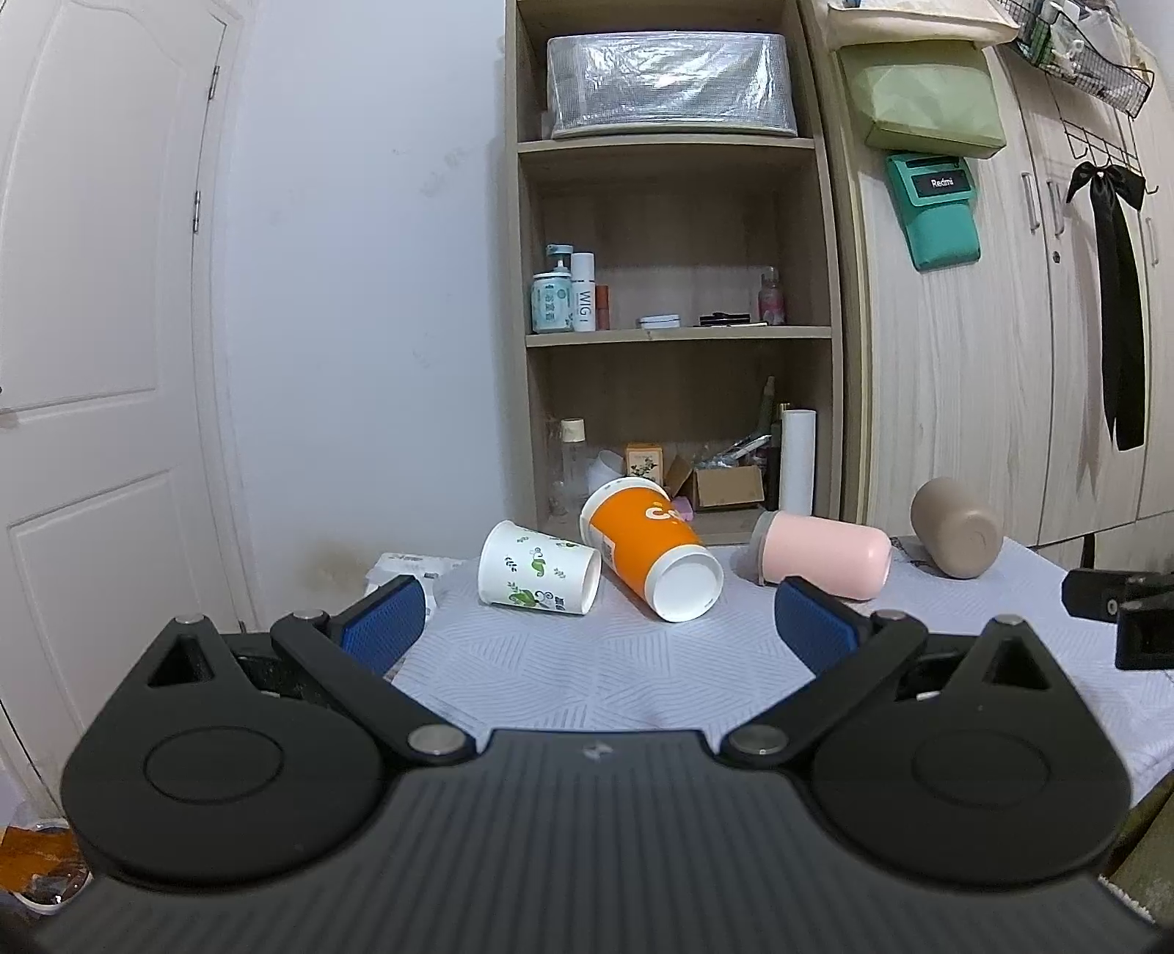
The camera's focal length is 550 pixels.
**Reading the picture like a line of English text, which of the pink tumbler or the orange cup seen at (629, 521) would you reach last?**
the pink tumbler

**Pushing the pink tumbler leftward: does that bring it nearer the image centre?**
yes

